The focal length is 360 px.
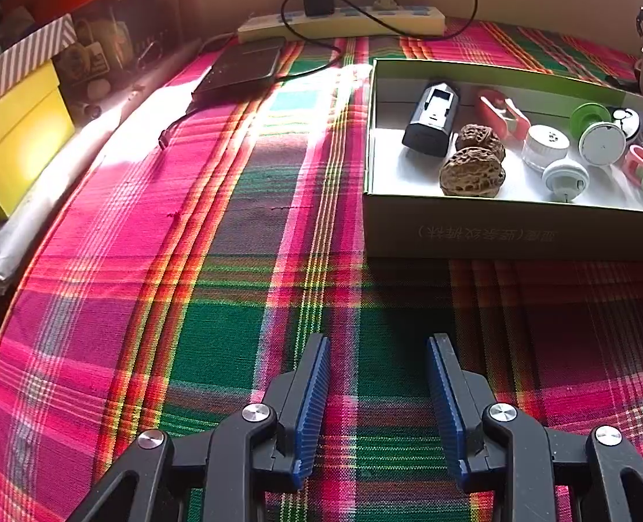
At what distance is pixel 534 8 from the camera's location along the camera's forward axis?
379mm

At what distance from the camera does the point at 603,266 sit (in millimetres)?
132

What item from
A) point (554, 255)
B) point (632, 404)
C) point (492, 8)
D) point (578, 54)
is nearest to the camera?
point (632, 404)

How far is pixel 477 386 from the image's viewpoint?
8.6 centimetres

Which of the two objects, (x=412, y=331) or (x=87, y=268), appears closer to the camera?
(x=412, y=331)

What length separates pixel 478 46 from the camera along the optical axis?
33.1 centimetres

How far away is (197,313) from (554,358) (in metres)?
0.148

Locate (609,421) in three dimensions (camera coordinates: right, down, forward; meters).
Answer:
(0.104, 0.062, 0.091)

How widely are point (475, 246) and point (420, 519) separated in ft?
0.353

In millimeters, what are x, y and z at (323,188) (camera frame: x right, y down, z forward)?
(1, -39, 189)

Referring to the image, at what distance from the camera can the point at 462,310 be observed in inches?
5.23

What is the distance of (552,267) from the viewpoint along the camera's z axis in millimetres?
137

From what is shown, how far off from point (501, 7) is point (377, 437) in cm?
59.0

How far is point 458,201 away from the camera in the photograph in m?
0.121

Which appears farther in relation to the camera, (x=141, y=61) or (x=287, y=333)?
(x=141, y=61)

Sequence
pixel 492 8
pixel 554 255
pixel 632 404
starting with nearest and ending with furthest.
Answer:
1. pixel 632 404
2. pixel 554 255
3. pixel 492 8

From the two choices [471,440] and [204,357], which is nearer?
[471,440]

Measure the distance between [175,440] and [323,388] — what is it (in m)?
0.049

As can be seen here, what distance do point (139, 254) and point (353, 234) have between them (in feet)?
0.380

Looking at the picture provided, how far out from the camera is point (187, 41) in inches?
18.74

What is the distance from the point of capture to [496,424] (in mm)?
69

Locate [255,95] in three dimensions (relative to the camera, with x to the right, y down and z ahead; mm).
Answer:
(-60, -137, 274)

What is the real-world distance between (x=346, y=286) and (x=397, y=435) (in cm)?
6.4
